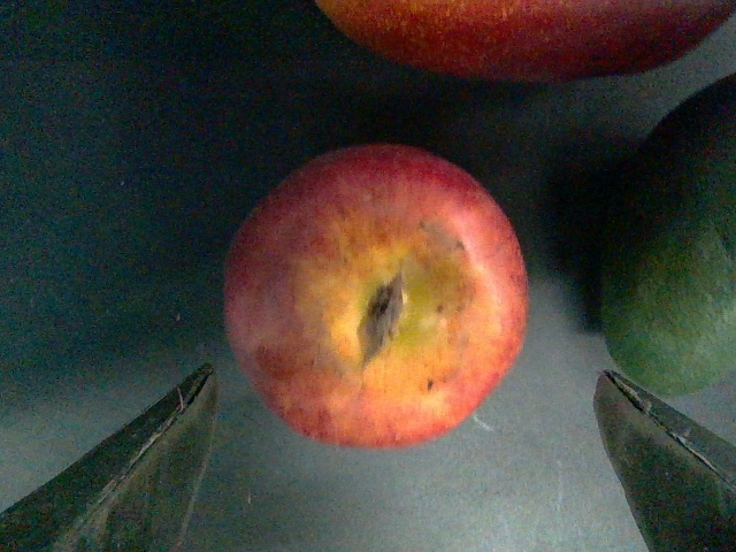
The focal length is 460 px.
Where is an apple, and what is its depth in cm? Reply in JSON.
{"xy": [376, 292], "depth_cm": 8.2}
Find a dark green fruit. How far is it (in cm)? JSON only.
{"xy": [680, 254], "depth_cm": 10.3}
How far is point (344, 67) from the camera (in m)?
0.14
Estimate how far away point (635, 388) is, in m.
0.09
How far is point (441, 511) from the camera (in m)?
0.15
